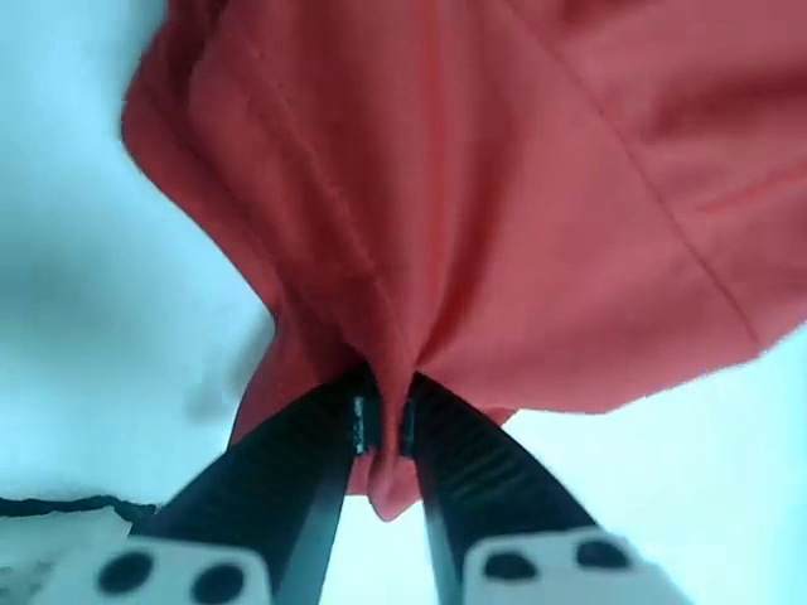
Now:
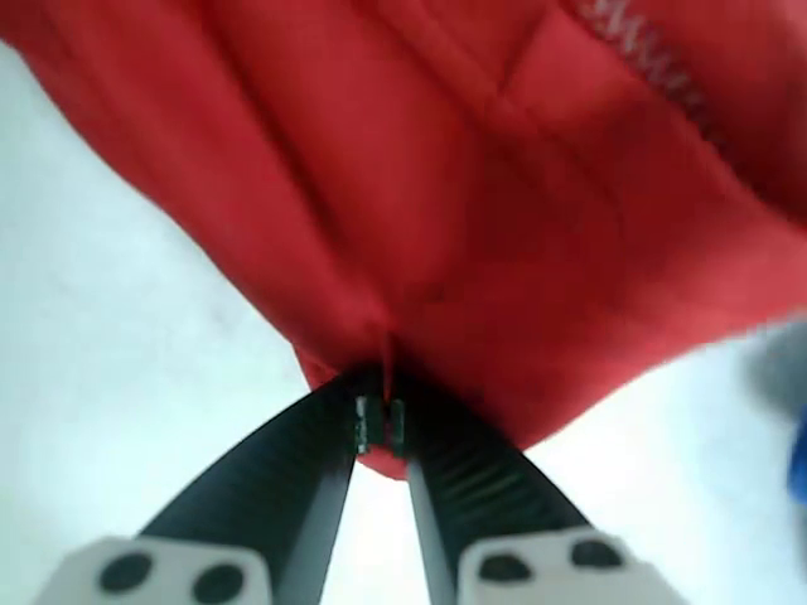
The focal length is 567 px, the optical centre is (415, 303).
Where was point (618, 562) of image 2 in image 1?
on the gripper
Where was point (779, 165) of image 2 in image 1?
out of view
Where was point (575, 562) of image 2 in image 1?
on the gripper
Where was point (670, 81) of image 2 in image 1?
out of view
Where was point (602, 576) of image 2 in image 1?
on the gripper
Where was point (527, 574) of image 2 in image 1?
on the gripper
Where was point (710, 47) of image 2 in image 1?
out of view
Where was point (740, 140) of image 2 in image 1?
out of view
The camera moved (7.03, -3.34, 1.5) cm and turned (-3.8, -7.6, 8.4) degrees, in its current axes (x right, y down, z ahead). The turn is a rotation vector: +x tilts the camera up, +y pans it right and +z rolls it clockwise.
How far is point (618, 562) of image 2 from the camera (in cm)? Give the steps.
Match in image 1: it moves with the camera, so can't triangulate
Depth ≈ 7.5 cm
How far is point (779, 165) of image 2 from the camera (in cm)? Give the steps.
Match in image 1: out of view, so can't triangulate
Depth ≈ 10.4 cm
